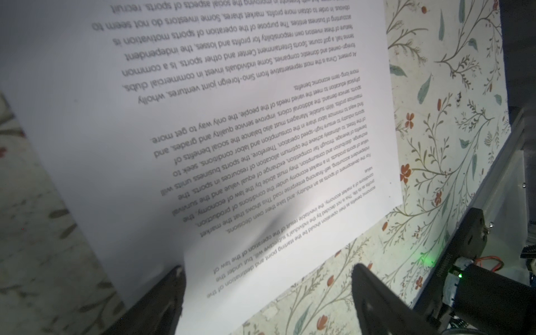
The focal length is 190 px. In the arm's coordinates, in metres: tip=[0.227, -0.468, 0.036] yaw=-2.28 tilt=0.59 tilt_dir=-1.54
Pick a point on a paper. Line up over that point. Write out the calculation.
Paper: at (205, 117)
Spot straight below the gripper: (249, 254)
Offset right in the image ≈ -0.025 m
Offset up in the image ≈ 0.074 m
Image right, in the arm's axes = (cos(yaw), sin(yaw)) = (cos(-2.28), sin(-2.28)) = (-0.651, -0.759)
Image up, in the arm's axes = (-sin(yaw), cos(yaw)) = (0.759, -0.651)
Move = offset right * image right + offset up * image up = -0.025 * (-0.651, -0.759) + 0.074 * (0.759, -0.651) = (0.072, -0.029) m
Goal = tip + move = (0.227, -0.468) + (0.072, -0.029) = (0.299, -0.497) m
Distance to move = sqrt(0.072^2 + (-0.029)^2) = 0.078 m
Lined up to begin with (within 0.02 m)? 0.078 >= 0.02, so no
